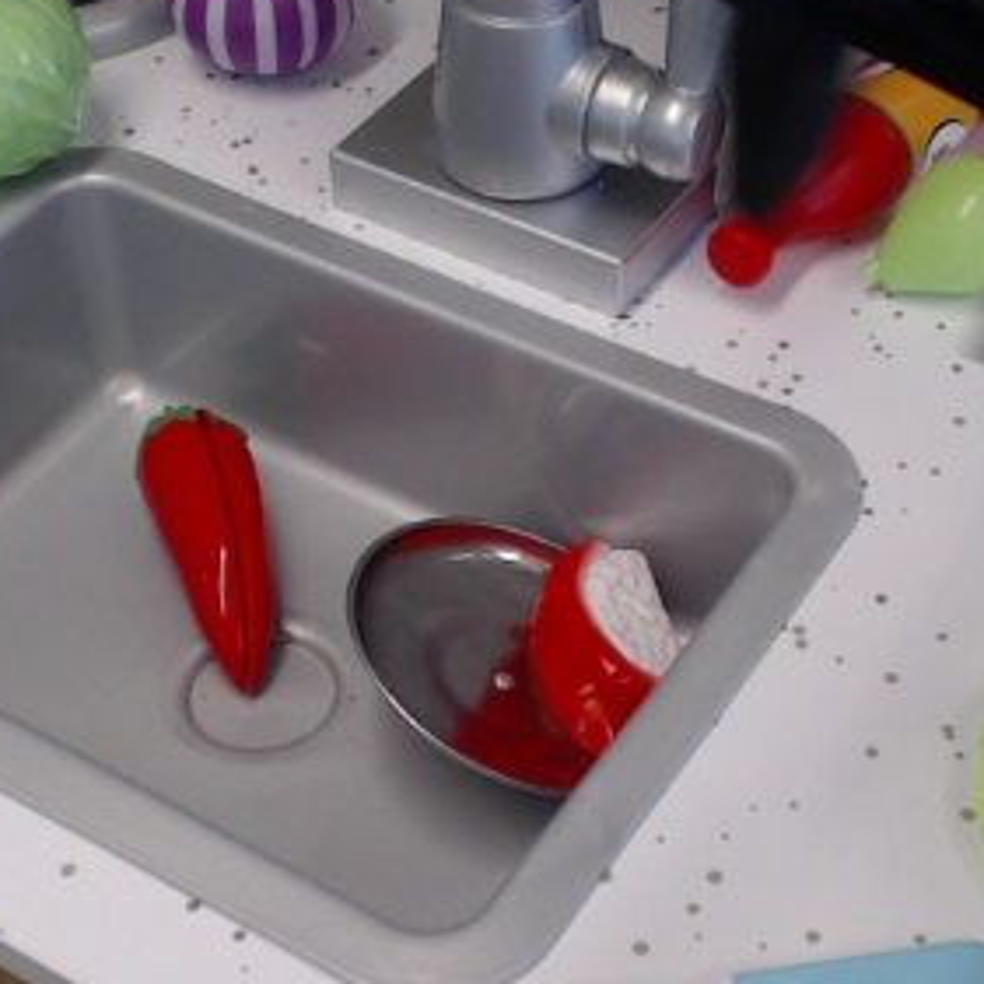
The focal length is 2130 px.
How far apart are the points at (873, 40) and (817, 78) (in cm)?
2.3
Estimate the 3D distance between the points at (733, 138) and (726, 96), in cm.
0.8
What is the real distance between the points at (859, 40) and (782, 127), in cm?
2.3
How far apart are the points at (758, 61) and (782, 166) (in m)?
0.032
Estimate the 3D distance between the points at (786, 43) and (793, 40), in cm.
0.2
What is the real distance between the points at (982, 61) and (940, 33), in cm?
0.8
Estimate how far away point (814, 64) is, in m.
0.345
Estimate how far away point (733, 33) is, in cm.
33.1
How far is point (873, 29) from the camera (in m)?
0.327
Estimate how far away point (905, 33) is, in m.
0.324
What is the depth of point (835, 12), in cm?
32.9
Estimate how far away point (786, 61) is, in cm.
33.1
